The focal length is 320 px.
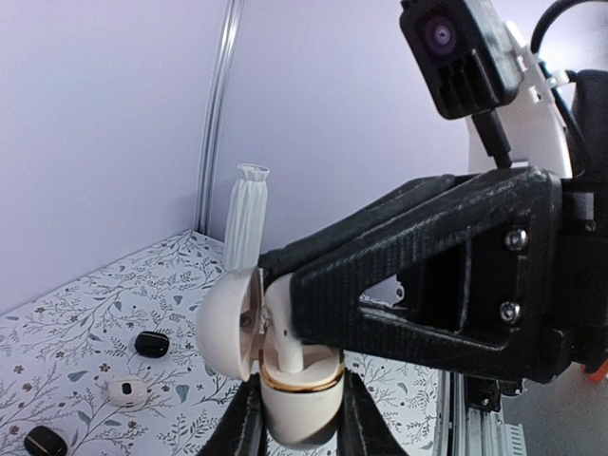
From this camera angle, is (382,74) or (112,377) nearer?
(112,377)

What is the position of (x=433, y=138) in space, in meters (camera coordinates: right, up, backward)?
(0.283, 0.182, -0.636)

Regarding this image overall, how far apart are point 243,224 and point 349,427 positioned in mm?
621

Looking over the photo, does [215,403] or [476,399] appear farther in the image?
[476,399]

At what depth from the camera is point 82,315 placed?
0.465 metres

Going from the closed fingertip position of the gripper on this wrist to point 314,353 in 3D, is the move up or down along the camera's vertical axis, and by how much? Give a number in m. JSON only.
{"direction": "up", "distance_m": 0.018}

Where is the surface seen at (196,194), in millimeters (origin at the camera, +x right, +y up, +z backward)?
(-293, 82, -874)

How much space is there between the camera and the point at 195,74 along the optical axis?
71.0 cm

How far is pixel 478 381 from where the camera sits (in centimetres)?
47.3

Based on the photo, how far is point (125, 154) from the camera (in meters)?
0.598

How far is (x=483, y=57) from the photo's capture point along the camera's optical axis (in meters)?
0.089

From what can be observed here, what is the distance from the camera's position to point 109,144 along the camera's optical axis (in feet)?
1.808

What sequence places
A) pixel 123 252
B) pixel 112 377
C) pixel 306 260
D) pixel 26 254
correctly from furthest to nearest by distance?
pixel 123 252, pixel 26 254, pixel 112 377, pixel 306 260

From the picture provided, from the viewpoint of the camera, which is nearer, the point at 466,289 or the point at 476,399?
the point at 466,289

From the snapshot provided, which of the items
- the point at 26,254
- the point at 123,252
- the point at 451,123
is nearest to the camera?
the point at 26,254

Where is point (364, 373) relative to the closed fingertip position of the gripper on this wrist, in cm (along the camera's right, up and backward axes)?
(10.5, -19.8, -39.9)

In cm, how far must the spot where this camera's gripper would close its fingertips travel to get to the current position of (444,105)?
11.4

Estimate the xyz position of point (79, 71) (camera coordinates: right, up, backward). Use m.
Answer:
(-0.383, 0.262, -0.428)

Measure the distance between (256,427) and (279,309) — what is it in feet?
0.102

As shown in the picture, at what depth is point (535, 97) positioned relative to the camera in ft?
0.307

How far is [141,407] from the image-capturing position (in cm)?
34.6

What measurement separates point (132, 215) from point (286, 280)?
0.702 m

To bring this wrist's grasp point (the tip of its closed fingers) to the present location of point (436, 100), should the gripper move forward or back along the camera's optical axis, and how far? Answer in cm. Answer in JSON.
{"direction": "forward", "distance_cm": 2.1}

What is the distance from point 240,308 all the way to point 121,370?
44.3 centimetres

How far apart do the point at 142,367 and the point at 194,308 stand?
0.174 metres

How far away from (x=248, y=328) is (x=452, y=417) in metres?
0.504

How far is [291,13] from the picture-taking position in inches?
26.59
